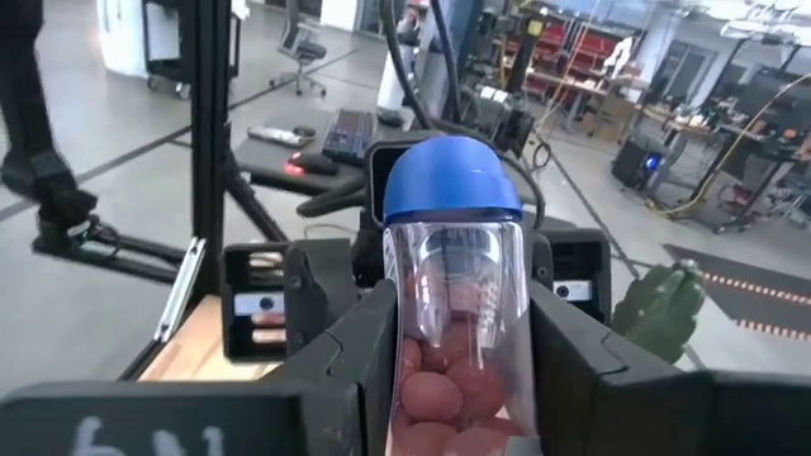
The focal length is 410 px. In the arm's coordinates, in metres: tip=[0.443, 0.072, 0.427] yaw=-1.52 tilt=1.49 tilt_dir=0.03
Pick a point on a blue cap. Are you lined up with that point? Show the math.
Blue cap: pixel (449, 176)
Spot straight below the gripper: (452, 300)
Error right in the picture ≈ -0.011 m
Error up in the picture ≈ 0.000 m
Picture right, in the arm's axes = (cos(yaw), sin(yaw)) = (cos(-1.52), sin(-1.52)) = (0.051, -0.999)
Picture up, in the arm's axes = (-sin(yaw), cos(yaw)) = (0.999, 0.051)
Move = error right · picture right + error up · picture up = -0.011 · (0.051, -0.999) + 0.000 · (0.999, 0.051) = (-0.001, 0.011) m
Goal = tip + move = (0.443, 0.072) + (-0.001, 0.011) = (0.442, 0.083) m
Length of the move = √((-0.001)² + 0.011²) = 0.011 m
Lined up (within 0.02 m)? 0.011 < 0.02, so yes
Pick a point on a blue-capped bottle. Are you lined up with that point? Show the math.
Blue-capped bottle: pixel (463, 400)
Spot straight below the gripper: (452, 300)
Error right in the picture ≈ 0.002 m
Error up in the picture ≈ -0.027 m
Picture right, in the arm's axes = (cos(yaw), sin(yaw)) = (cos(-1.52), sin(-1.52)) = (0.051, -0.999)
Picture up, in the arm's axes = (-sin(yaw), cos(yaw)) = (0.999, 0.051)
Move = error right · picture right + error up · picture up = 0.002 · (0.051, -0.999) + (-0.027) · (0.999, 0.051) = (-0.027, -0.003) m
Goal = tip + move = (0.443, 0.072) + (-0.027, -0.003) = (0.416, 0.069) m
Length of the move = √((-0.027)² + (-0.003)²) = 0.027 m
Lined up (within 0.02 m)? 0.027 ≥ 0.02, so no
